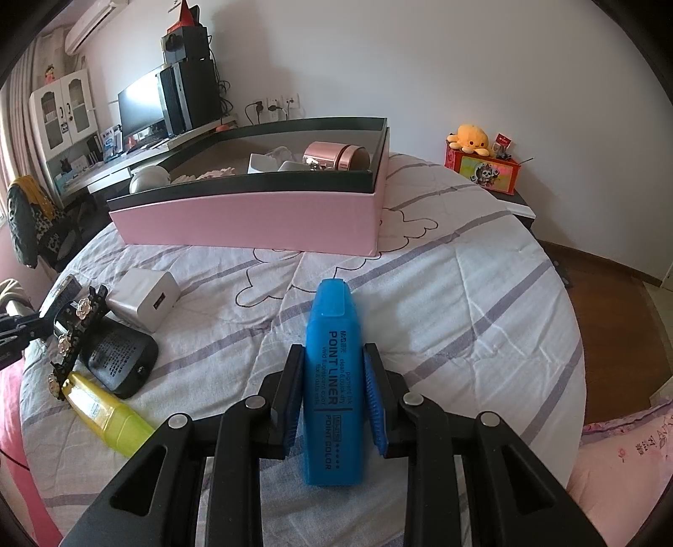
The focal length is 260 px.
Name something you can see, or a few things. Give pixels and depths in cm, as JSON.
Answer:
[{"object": "round tabletop", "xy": [462, 295], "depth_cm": 13.7}, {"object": "rose-gold canister", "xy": [336, 156], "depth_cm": 20.7}, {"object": "pink box", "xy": [260, 215], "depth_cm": 16.7}, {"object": "white charger plug", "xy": [145, 297], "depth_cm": 13.0}, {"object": "blue highlighter", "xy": [333, 379], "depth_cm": 9.9}, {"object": "yellow plush toy", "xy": [468, 137], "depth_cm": 82.3}]

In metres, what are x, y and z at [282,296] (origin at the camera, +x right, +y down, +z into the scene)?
(-0.028, 0.005, 0.149)

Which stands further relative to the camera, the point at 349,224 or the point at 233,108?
the point at 233,108

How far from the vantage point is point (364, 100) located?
0.969 m

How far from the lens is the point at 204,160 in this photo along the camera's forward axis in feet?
1.082

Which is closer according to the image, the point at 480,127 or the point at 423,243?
the point at 423,243

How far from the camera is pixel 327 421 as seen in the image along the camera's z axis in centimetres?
8.9

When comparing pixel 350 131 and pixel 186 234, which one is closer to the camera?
pixel 186 234

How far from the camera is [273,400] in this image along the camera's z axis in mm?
80

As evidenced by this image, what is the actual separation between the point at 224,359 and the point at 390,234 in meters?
0.139

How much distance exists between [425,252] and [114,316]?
234mm

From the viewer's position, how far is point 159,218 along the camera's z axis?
18.8 centimetres

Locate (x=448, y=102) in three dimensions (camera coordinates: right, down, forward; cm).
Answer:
(53.7, -84.9, 87.3)

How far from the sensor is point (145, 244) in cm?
21.7

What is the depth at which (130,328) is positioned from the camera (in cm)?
12.7

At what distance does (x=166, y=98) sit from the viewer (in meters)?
0.752

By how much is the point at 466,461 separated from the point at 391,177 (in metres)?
0.266

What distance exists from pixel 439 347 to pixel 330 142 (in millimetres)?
318
